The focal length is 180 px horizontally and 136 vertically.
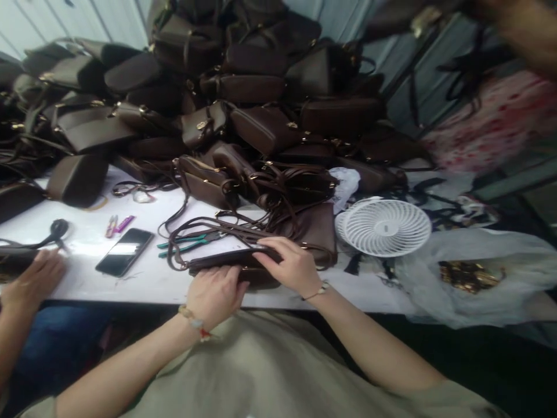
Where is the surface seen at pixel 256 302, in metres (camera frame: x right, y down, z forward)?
(-0.053, 0.291, 0.429)

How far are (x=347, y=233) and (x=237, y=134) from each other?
1.649 feet

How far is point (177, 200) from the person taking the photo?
1.870 feet

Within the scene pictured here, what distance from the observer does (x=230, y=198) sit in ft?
1.681

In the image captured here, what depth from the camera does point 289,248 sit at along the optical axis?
0.321 m

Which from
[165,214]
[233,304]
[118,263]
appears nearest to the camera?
[233,304]

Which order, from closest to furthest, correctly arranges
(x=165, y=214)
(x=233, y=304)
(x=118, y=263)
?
(x=233, y=304), (x=118, y=263), (x=165, y=214)

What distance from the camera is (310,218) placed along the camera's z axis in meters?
0.523

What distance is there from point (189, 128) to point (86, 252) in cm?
58.2

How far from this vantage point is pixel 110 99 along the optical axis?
0.608 m

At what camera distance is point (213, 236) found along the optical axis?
49.4cm

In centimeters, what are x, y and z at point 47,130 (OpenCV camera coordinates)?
(-74.7, -34.5, 45.6)

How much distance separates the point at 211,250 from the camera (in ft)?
1.552

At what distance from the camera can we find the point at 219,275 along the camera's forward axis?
30.8 cm

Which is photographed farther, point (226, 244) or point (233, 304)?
point (226, 244)

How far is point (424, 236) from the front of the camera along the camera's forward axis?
45.0 centimetres

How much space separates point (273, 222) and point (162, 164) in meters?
0.479

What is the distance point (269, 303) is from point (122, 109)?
0.866 meters

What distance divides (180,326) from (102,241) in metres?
0.412

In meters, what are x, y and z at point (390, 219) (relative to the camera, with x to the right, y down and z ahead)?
(0.224, 0.028, 0.440)

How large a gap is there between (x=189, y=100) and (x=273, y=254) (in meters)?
0.872

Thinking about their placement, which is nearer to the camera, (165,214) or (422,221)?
(422,221)
